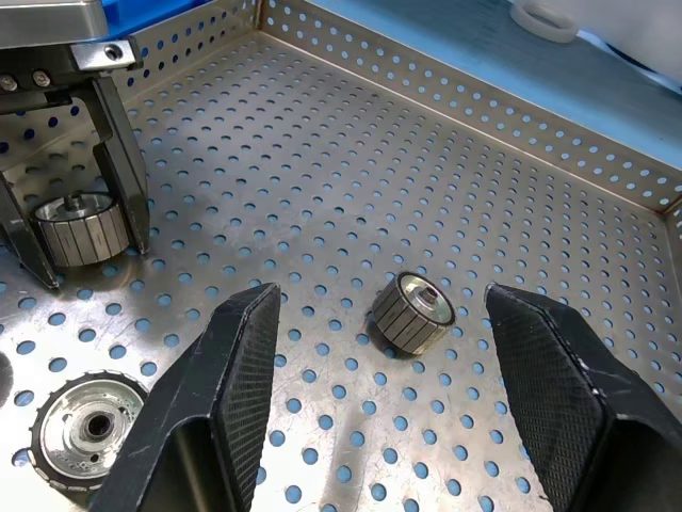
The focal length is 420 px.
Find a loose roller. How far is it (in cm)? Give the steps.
Position in the image: (412, 313)
Edge pixels: (386, 287), (437, 339)
Apparent size = √((437 - 386)² + (339 - 287)²) = 73 px
Real size ≈ 3.3 cm
Distance from the camera = focal length × real size / apparent size = 420 × 3.3 / 73 = 19.0 cm
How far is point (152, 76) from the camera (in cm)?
27.7
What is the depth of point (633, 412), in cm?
5.8
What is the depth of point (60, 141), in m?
0.228
